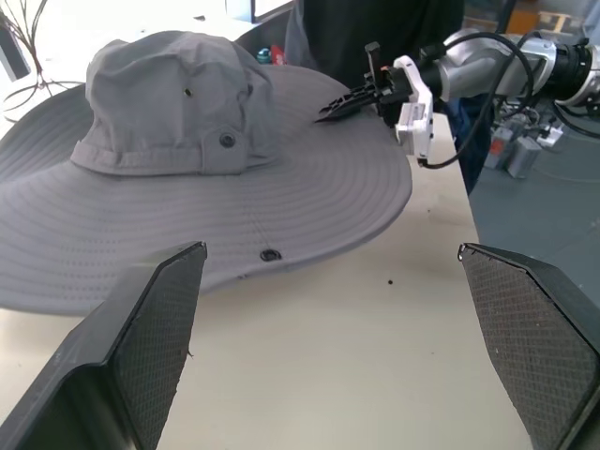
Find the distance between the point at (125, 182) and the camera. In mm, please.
The camera is 268 millimetres from the point at (125, 182).

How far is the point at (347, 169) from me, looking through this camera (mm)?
The camera is 318 millimetres from the point at (347, 169).

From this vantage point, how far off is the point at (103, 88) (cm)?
The camera is 26.3 centimetres from the point at (103, 88).

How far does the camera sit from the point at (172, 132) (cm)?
It's about 27.8 centimetres away.

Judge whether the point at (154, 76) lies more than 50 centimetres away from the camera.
Nope.

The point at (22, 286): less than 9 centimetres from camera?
Nope.

